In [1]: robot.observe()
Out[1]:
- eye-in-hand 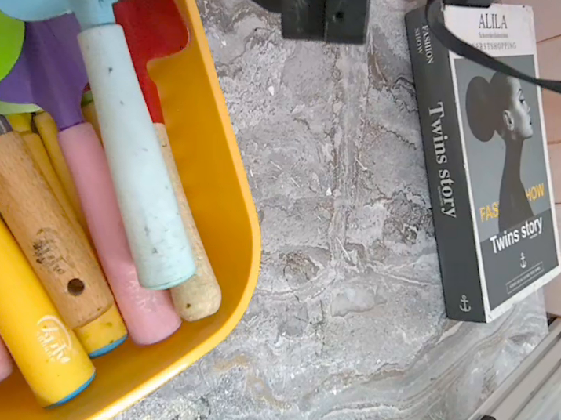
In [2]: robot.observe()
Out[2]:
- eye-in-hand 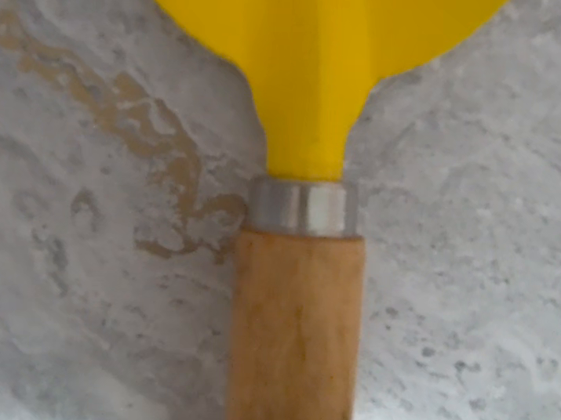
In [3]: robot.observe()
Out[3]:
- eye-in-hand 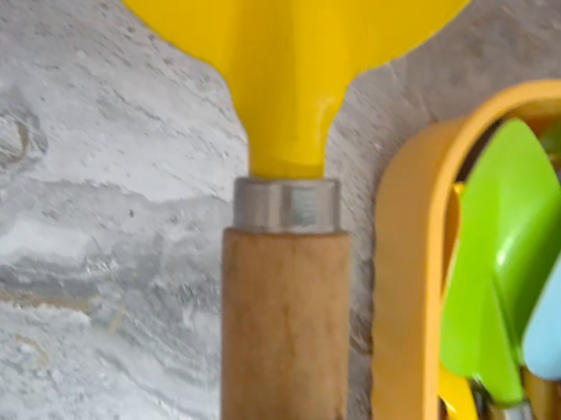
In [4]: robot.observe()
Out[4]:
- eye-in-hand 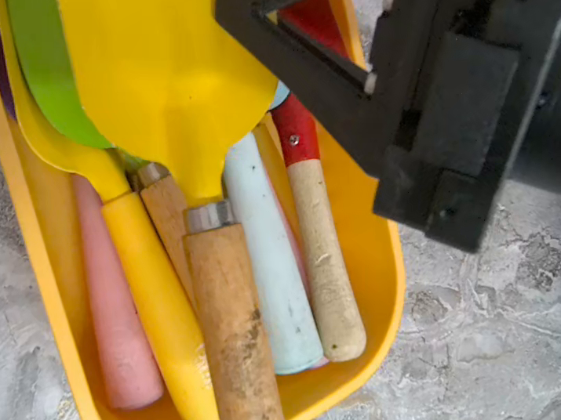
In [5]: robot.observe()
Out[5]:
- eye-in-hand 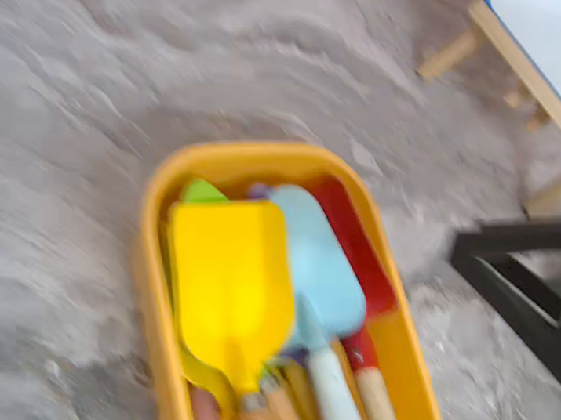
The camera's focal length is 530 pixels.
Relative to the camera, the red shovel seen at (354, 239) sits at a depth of 337 millimeters.
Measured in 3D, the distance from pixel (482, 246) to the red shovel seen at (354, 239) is 104 millimeters.
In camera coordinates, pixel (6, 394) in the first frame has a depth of 221 millimeters.
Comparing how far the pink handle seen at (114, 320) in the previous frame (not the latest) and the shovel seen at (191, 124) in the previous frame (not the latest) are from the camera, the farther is the pink handle.
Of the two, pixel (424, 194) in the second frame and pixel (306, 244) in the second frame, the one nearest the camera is pixel (306, 244) in the second frame.
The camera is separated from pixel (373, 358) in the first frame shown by 427 millimeters.
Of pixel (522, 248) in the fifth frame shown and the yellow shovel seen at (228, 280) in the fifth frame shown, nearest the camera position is pixel (522, 248) in the fifth frame shown.
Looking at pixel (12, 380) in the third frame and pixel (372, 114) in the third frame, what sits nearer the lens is pixel (12, 380) in the third frame.
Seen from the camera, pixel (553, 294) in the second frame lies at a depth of 109 millimeters.
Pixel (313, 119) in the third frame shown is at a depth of 80 millimeters.
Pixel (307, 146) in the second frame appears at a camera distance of 80 millimeters.
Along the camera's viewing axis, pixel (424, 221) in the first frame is 481 millimeters out.
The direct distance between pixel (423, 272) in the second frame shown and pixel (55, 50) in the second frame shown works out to 76 millimeters.
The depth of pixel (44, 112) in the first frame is 226 millimeters.
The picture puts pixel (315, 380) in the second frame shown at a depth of 79 millimeters.
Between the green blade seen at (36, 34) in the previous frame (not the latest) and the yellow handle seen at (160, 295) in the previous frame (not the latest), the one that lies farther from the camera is the yellow handle.
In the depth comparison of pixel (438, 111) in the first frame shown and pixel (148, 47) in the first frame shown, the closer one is pixel (148, 47) in the first frame shown.
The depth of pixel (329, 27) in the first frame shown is 152 millimeters.
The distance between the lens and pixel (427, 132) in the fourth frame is 118 millimeters.
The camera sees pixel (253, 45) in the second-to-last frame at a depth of 155 millimeters.
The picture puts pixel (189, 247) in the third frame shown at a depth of 216 millimeters.
